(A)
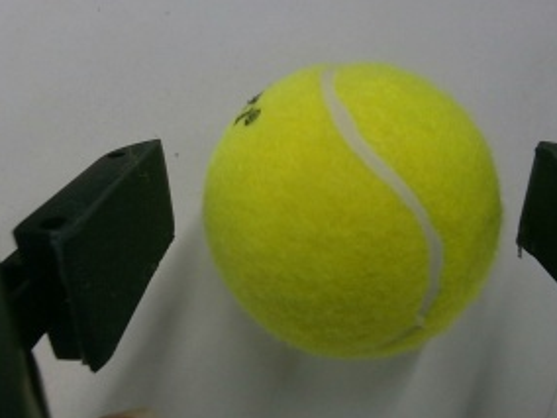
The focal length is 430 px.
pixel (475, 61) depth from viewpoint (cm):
15.7
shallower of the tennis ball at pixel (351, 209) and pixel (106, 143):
tennis ball at pixel (351, 209)
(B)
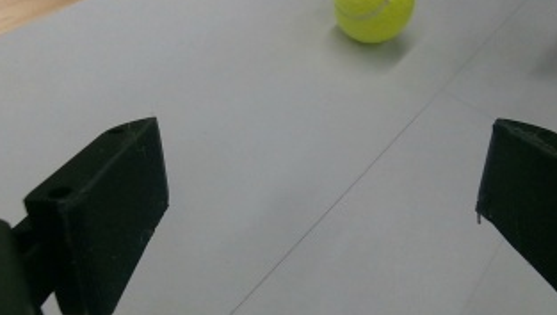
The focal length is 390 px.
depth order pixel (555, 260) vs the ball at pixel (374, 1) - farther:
ball at pixel (374, 1)
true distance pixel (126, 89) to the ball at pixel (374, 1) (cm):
19.6
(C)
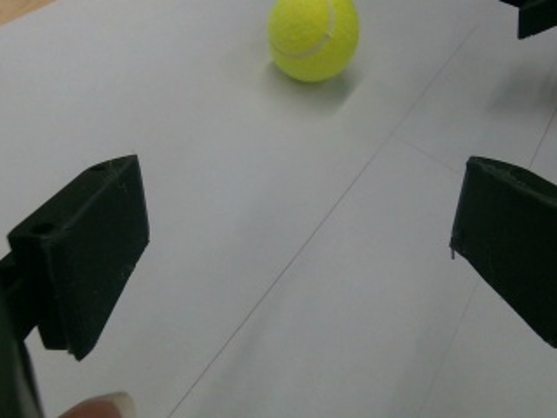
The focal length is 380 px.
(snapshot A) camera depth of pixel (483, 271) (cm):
8.0
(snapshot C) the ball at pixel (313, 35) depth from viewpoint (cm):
24.6
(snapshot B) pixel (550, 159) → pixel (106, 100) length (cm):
27.8
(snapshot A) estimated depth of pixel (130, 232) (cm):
8.5
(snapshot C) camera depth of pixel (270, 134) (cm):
26.2
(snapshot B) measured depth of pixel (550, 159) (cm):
7.4
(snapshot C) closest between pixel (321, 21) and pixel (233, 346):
pixel (233, 346)
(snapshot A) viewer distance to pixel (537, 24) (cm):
16.5
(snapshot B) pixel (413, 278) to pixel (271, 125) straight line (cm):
13.8
